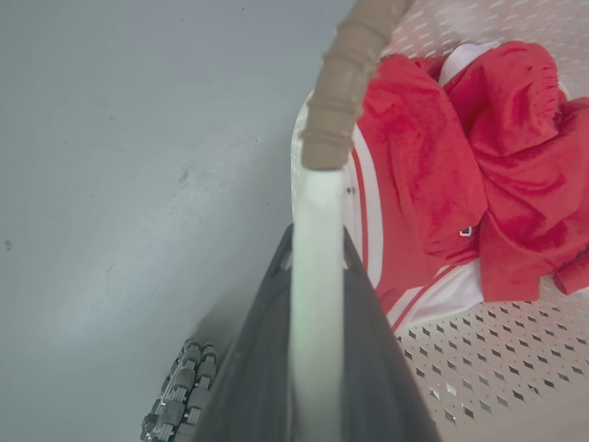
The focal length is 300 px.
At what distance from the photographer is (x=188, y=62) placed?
1.317ft

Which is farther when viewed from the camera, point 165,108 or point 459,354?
point 165,108

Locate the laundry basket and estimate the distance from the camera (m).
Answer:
(516,368), 0.214 m

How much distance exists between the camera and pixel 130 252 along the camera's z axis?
422mm

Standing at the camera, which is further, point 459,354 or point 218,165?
point 218,165

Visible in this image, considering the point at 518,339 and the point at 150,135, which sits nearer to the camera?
the point at 518,339

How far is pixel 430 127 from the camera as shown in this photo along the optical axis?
202 mm

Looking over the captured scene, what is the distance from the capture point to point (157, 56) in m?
0.401

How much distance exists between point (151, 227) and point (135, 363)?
0.194 metres

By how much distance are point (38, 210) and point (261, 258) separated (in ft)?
0.957

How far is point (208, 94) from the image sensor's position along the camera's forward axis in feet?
1.335

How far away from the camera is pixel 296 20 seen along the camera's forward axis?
1.292 ft

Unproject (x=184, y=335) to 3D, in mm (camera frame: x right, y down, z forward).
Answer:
(-156, 162, 445)

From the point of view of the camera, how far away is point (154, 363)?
0.445 m

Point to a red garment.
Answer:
(485, 166)

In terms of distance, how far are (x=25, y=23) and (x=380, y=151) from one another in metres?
0.495

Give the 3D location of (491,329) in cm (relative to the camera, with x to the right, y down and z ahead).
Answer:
(17.0, 9.4, 24.5)

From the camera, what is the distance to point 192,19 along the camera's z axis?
0.397m

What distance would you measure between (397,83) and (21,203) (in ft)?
1.567
